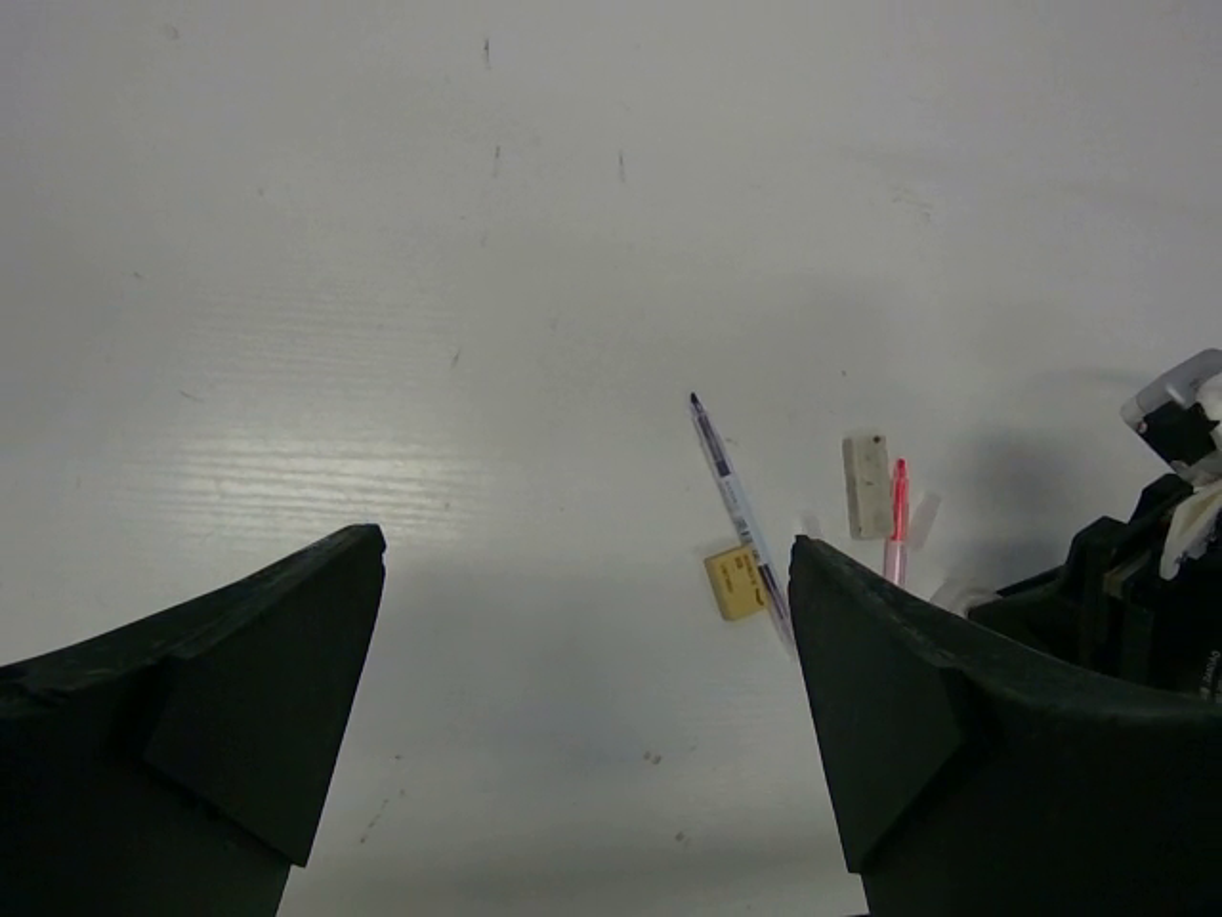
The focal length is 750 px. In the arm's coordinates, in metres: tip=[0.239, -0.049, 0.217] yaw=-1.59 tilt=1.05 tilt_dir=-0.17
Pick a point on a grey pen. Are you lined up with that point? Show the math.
Grey pen: at (741, 512)
Going straight down, the gripper lands at: (481, 565)
Error right in the image ≈ 0.127 m
Error up in the image ≈ 0.028 m
Image right, in the arm's axes = (cos(yaw), sin(yaw)) = (cos(-1.59), sin(-1.59)) = (-0.019, -1.000)
Image up, in the arm's axes = (-sin(yaw), cos(yaw)) = (1.000, -0.019)
Move = error right × image right + error up × image up = 0.127 × (-0.019, -1.000) + 0.028 × (1.000, -0.019) = (0.026, -0.128) m
Goal = tip + move = (0.239, -0.049) + (0.026, -0.128) = (0.265, -0.177) m
Length of the move = √(0.026² + (-0.128)²) = 0.131 m
Lined up (within 0.02 m)? 0.131 ≥ 0.02, so no
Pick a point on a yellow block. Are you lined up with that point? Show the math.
Yellow block: at (730, 579)
Going straight down, the gripper lands at: (481, 565)
Error right in the image ≈ 0.119 m
Error up in the image ≈ -0.005 m
Image right, in the arm's axes = (cos(yaw), sin(yaw)) = (cos(-1.59), sin(-1.59)) = (-0.019, -1.000)
Image up, in the arm's axes = (-sin(yaw), cos(yaw)) = (1.000, -0.019)
Move = error right × image right + error up × image up = 0.119 × (-0.019, -1.000) + (-0.005) × (1.000, -0.019) = (-0.007, -0.119) m
Goal = tip + move = (0.239, -0.049) + (-0.007, -0.119) = (0.232, -0.168) m
Length of the move = √((-0.007)² + (-0.119)²) = 0.119 m
Lined up (within 0.02 m)? 0.119 ≥ 0.02, so no
